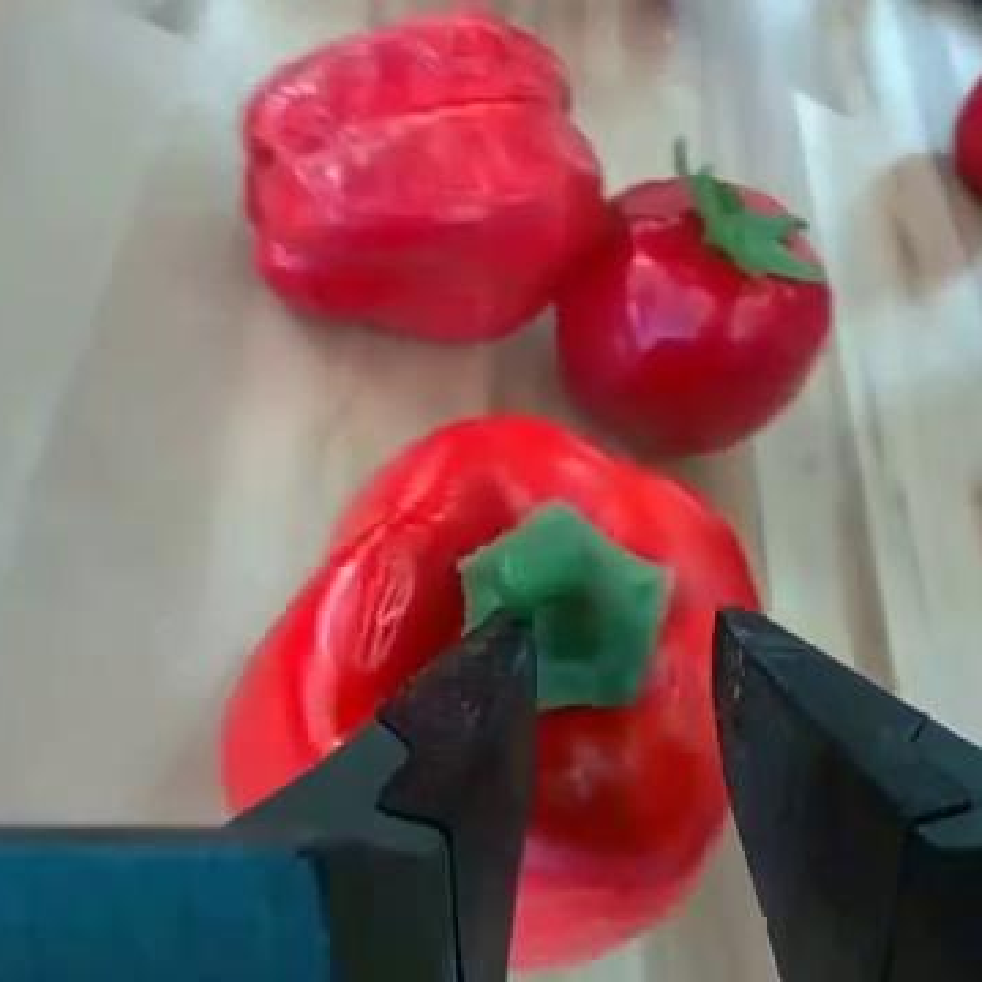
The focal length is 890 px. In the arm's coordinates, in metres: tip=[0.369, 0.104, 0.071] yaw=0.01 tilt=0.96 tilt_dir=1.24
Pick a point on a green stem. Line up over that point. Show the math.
Green stem: pixel (563, 587)
Going straight down, the gripper lands at: (617, 664)
Gap right in the picture ~ -0.009 m
Gap up in the picture ~ 0.008 m
Picture right, in the arm's axes = (cos(yaw), sin(yaw)) = (cos(0.01), sin(0.01)) = (1.000, 0.010)
Picture up, in the arm's axes = (-sin(yaw), cos(yaw)) = (-0.010, 1.000)
Move = gap right * picture right + gap up * picture up = -0.009 * (1.000, 0.010) + 0.008 * (-0.010, 1.000) = (-0.009, 0.008) m
New position = tip + move = (0.369, 0.104) + (-0.009, 0.008) = (0.360, 0.112) m
Length of the move = sqrt((-0.009)**2 + 0.008**2) = 0.012 m
Lined up already (within 0.02 m)? 0.012 < 0.02, so yes
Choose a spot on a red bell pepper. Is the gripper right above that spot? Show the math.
Red bell pepper: pixel (609, 792)
Going straight down, the gripper lands at: (617, 664)
Gap right in the picture ~ 0.003 m
Gap up in the picture ~ -0.014 m
Picture right, in the arm's axes = (cos(yaw), sin(yaw)) = (cos(0.01), sin(0.01)) = (1.000, 0.010)
Picture up, in the arm's axes = (-sin(yaw), cos(yaw)) = (-0.010, 1.000)
Move = gap right * picture right + gap up * picture up = 0.003 * (1.000, 0.010) + (-0.014) * (-0.010, 1.000) = (0.003, -0.014) m
New position = tip + move = (0.369, 0.104) + (0.003, -0.014) = (0.372, 0.090) m
Length of the move = sqrt(0.003**2 + (-0.014)**2) = 0.014 m
Lined up (within 0.02 m)? 0.014 < 0.02, so yes
